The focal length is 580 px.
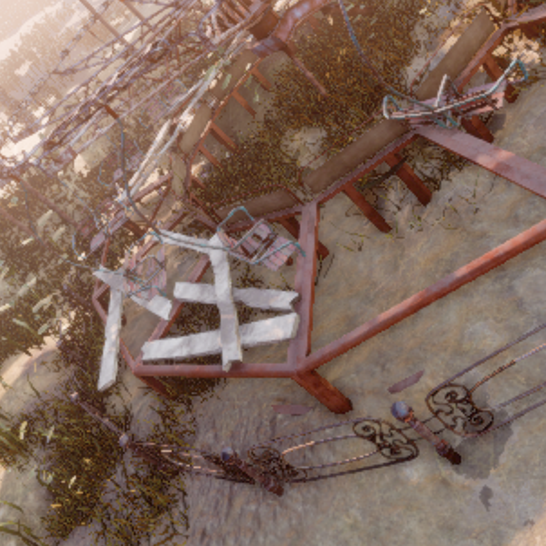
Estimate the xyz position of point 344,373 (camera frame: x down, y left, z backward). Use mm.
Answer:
(1162, -804, -7496)

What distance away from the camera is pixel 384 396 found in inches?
270

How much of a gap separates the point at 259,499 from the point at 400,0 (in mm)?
9645

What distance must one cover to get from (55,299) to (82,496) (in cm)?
720

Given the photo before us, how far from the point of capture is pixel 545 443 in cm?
551

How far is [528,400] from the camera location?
5802mm

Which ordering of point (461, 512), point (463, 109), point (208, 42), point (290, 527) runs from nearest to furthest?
point (208, 42)
point (461, 512)
point (463, 109)
point (290, 527)

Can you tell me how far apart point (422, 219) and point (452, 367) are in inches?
98.1

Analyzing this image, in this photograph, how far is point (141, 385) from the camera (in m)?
9.78

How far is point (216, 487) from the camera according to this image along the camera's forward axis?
754 centimetres

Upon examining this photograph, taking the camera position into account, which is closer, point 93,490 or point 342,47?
point 93,490

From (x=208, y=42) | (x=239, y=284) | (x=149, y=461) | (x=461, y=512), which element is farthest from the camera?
(x=239, y=284)

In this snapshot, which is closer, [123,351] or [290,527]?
[290,527]

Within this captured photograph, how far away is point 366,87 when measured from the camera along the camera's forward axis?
994 centimetres

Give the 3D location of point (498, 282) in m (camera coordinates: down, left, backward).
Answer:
(0.04, -2.34, -6.71)

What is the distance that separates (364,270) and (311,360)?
8.59ft

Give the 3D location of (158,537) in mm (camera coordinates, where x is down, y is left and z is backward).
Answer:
(3300, 1516, -7689)

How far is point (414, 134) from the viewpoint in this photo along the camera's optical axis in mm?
7616

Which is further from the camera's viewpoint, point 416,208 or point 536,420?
point 416,208

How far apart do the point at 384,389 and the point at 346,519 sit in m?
1.42

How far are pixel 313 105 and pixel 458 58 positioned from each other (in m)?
3.66

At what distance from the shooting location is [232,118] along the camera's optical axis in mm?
14822

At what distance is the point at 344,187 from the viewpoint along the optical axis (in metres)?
8.02
